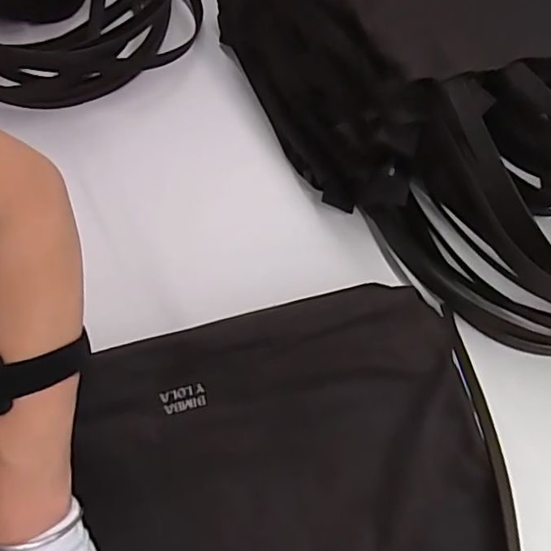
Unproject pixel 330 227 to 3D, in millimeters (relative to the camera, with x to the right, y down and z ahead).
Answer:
(56, -53, 555)

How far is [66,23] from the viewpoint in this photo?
23.68 inches

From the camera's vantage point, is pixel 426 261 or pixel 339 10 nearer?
pixel 339 10

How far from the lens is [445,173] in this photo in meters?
0.455

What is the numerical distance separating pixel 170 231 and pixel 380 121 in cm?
24.2

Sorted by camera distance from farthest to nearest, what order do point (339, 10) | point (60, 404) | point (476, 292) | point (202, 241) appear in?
point (202, 241) > point (476, 292) > point (339, 10) > point (60, 404)

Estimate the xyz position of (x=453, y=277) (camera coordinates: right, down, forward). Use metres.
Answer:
(0.164, -0.003, 0.512)

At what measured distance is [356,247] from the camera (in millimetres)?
548

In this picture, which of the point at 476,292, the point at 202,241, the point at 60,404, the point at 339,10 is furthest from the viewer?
the point at 202,241

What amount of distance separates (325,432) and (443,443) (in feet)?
0.291

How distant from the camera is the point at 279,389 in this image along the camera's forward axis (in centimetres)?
43.8

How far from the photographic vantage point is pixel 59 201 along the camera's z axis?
0.335 metres

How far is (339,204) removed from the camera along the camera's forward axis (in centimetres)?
54.0

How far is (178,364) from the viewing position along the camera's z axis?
0.423 meters

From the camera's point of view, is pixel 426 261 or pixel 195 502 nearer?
pixel 195 502

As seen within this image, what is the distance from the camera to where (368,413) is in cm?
44.2

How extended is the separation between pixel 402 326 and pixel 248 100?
31.1 cm

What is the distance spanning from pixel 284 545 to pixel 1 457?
0.206 meters

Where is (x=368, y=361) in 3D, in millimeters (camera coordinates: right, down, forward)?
(72, 61, 439)

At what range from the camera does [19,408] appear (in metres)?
0.342

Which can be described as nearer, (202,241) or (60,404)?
(60,404)

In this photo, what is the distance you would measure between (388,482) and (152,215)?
0.318m
